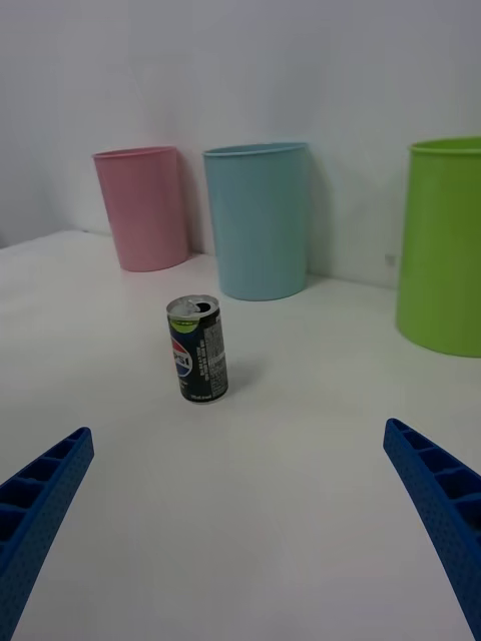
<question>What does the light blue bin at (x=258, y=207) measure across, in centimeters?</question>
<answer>14.4 centimeters</answer>
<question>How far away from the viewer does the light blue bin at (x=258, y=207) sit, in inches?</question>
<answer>22.2 inches</answer>
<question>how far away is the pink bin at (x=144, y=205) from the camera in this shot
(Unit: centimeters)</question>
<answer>74.5 centimeters</answer>
